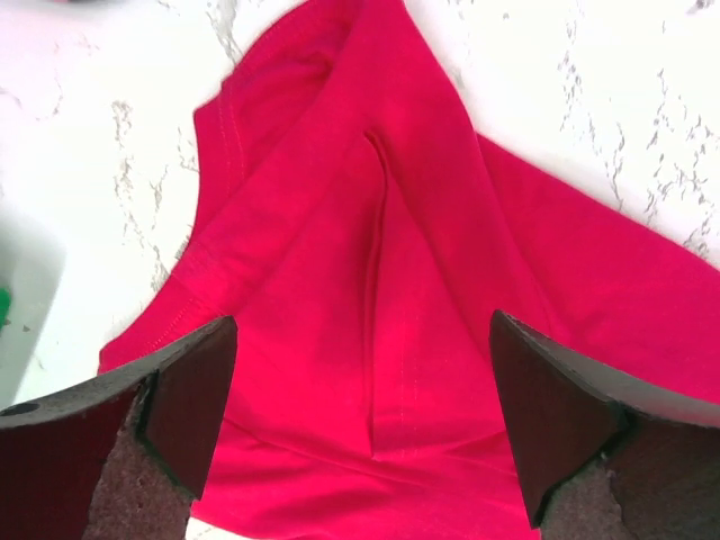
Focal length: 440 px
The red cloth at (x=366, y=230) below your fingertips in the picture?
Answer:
no
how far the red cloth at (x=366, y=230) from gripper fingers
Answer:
9.0 centimeters
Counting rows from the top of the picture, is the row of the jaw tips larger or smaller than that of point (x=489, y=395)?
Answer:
smaller
